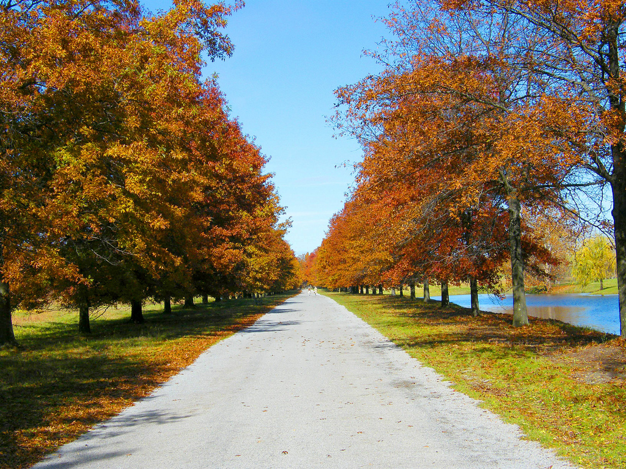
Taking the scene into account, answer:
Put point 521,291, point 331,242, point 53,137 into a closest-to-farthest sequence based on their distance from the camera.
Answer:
point 53,137, point 521,291, point 331,242

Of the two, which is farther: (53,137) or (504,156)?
(53,137)

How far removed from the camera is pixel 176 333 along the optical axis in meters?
17.8

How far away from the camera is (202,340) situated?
15.5 meters

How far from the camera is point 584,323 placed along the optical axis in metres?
23.5

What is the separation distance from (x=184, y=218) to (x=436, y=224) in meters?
9.41

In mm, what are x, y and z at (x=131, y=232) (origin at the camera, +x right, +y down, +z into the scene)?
(-5106, -43, 13344)

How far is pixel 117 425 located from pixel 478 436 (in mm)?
4487

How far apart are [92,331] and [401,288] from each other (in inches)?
1081

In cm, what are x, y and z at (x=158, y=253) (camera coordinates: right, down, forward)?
(-474, 59, 1455)

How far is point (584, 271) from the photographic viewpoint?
3381 cm

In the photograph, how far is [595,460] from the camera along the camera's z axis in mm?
4398

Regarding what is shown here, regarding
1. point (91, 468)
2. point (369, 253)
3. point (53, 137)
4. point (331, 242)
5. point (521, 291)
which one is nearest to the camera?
point (91, 468)

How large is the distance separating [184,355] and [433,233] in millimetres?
9655

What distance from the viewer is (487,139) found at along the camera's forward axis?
40.0 ft

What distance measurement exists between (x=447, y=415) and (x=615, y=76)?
8179mm

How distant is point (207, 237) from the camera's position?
2133cm

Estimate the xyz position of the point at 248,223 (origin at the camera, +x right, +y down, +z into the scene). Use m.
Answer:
(-3.32, -0.55, 24.36)

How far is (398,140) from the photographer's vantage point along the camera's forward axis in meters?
14.1

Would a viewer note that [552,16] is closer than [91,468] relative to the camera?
No

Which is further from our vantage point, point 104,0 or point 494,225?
point 494,225

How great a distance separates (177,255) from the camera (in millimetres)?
20188

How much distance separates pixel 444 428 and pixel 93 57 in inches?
432
